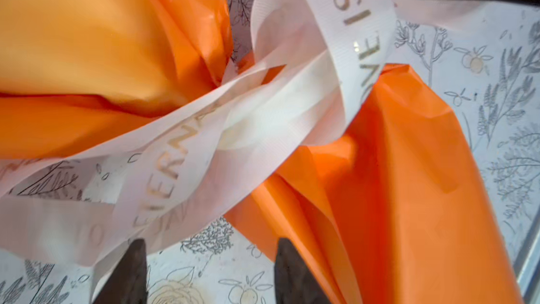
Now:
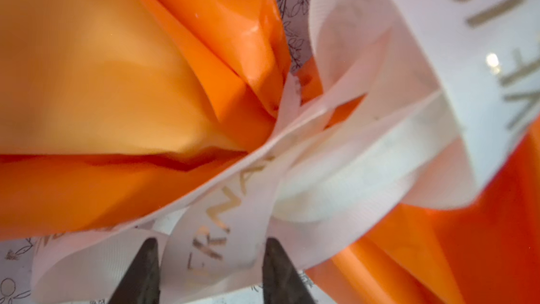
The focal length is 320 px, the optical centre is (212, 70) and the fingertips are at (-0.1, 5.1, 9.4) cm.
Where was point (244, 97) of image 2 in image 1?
[198, 67]
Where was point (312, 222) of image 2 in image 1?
[247, 146]
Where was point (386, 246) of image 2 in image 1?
[289, 178]
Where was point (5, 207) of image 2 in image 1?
out of view
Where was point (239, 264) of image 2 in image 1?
[191, 181]
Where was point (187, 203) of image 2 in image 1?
[151, 137]
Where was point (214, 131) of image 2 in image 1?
[172, 89]
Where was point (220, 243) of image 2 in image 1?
[178, 163]
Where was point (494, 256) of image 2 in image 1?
[359, 202]
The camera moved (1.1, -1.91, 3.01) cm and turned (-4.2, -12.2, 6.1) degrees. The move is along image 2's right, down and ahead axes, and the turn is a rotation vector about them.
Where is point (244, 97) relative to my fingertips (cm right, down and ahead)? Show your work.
Match in image 1: (198, 67)
Lens distortion: small
Corrected for the turn = (198, 67) rotated by (4.2, 12.2, -6.1) degrees = (265, 41)
Parallax in y = 41 - 97 = -56 px
Pixels from centre = 41 - 70 = -29 px
Depth = (focal length · move down - pixels from centre · move ahead) / parallax = (320 · (-1.91) - (-29) · 3.01) / (-56) = (-611.2 - (-87.29)) / (-56) = -523.91 / (-56) = 9.4 cm
Right of the camera = (x - centre x) · depth / focal length = (244 - 212) · 9.4 / 320 = 0.9 cm
Down from the camera = (y - centre y) · depth / focal length = (97 - 70) · 9.4 / 320 = 0.8 cm
Offset = (right, down, depth) - fingertips = (0.9, 0.8, 9.4) - (-0.1, 5.1, 9.4) = (1.0, -4.3, 0.0) cm
Between the fingers? no
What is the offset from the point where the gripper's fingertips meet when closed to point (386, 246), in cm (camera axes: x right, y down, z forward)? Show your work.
Match in image 1: (289, 178)
Lens distortion: small
Corrected for the turn = (289, 178) rotated by (4.2, 12.2, -6.1) degrees = (374, 147)
Parallax in y = 147 - 246 = -99 px
Pixels from centre = 147 - 70 = 77 px
Depth = (focal length · move down - pixels from centre · move ahead) / parallax = (320 · (-1.91) - 77 · 3.01) / (-99) = (-611.2 - 231.77) / (-99) = -842.97 / (-99) = 8.5 cm
Right of the camera ≈ 4.6 cm
Down from the camera ≈ 4.4 cm
Offset = (right, down, depth) - fingertips = (4.6, 4.4, 8.5) - (-0.1, 5.1, 9.4) = (4.7, -0.7, -0.9) cm
Between the fingers? maybe
